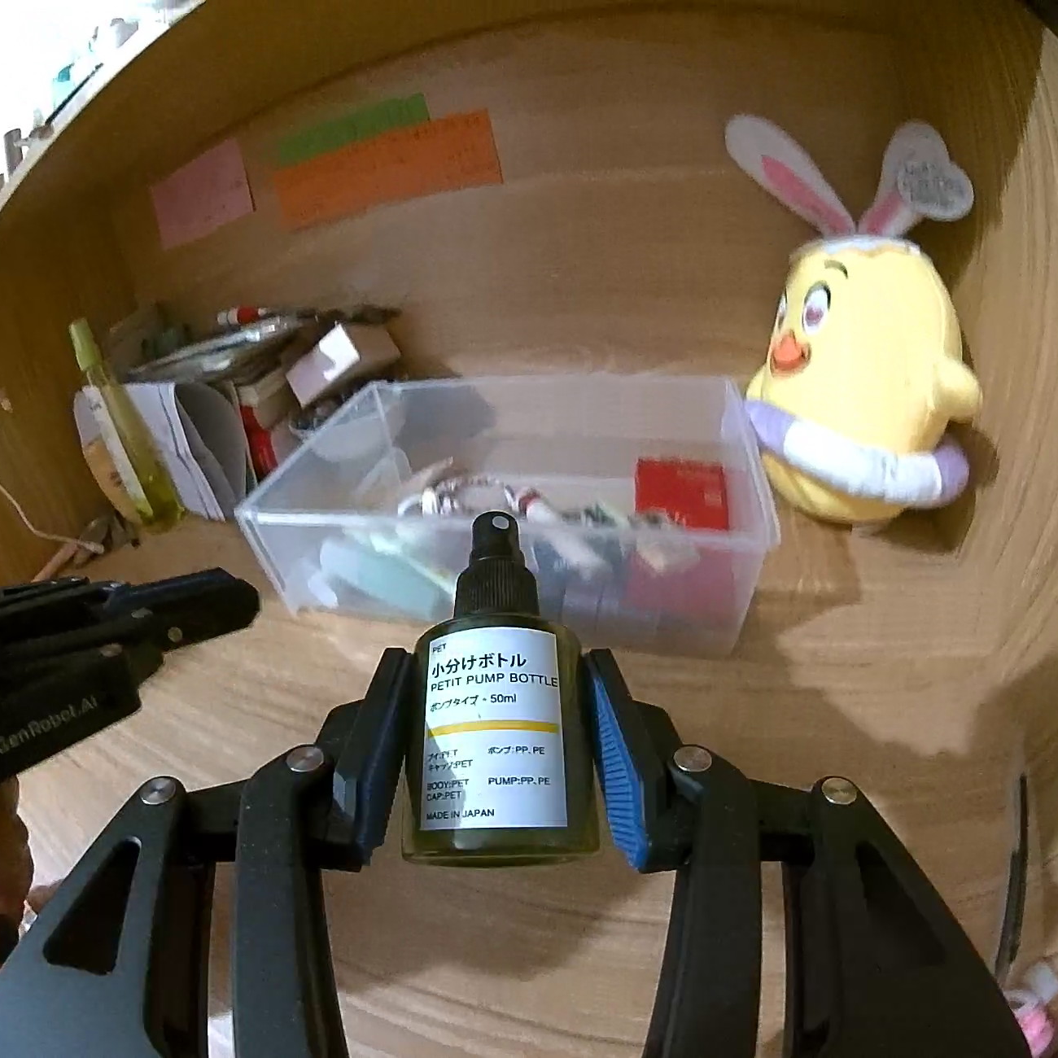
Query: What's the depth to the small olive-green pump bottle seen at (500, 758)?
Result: It's roughly 3.4 in from the lens.
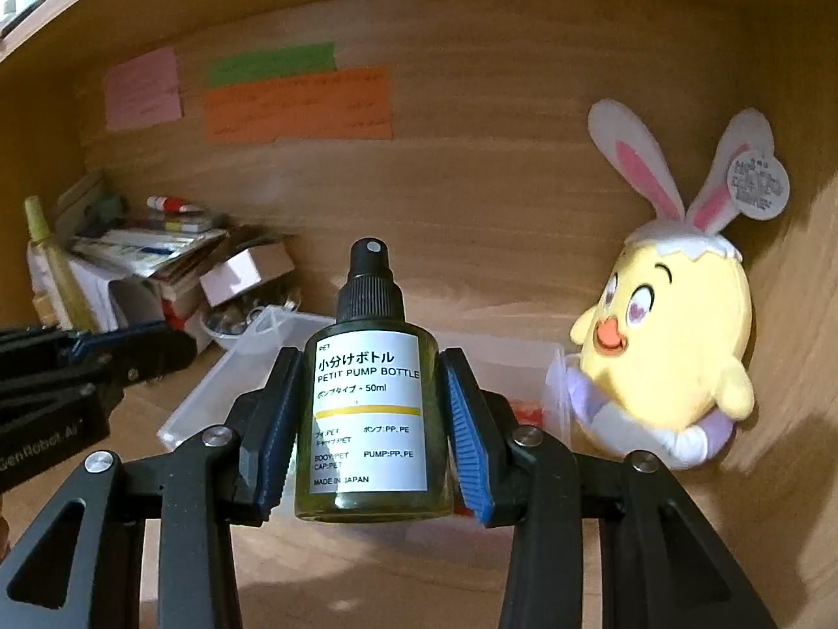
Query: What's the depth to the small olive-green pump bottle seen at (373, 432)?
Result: It's roughly 3.4 in from the lens.
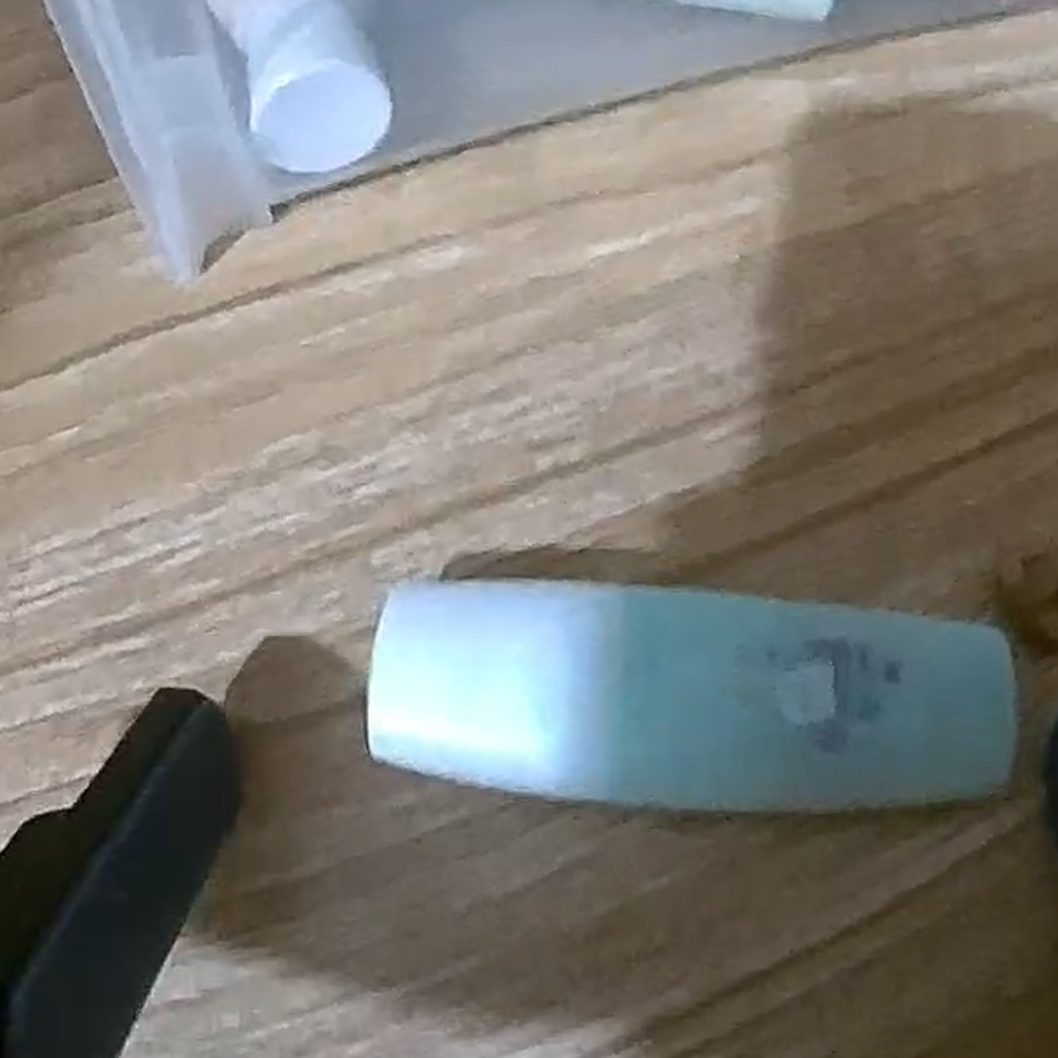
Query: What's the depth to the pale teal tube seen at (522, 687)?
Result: It's roughly 4.3 in from the lens.
